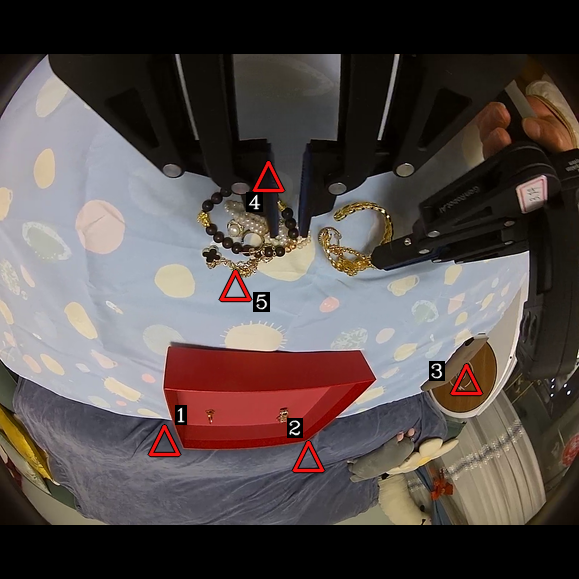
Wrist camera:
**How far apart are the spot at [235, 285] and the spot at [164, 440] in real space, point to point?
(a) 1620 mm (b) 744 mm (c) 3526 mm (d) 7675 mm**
b

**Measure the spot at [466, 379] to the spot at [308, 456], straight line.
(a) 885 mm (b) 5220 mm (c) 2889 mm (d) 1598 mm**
a

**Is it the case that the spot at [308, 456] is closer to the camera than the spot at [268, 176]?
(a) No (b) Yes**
a

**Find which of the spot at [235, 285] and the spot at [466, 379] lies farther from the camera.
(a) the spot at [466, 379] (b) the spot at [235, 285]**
a

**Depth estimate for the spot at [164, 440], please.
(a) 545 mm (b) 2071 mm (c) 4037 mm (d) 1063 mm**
a

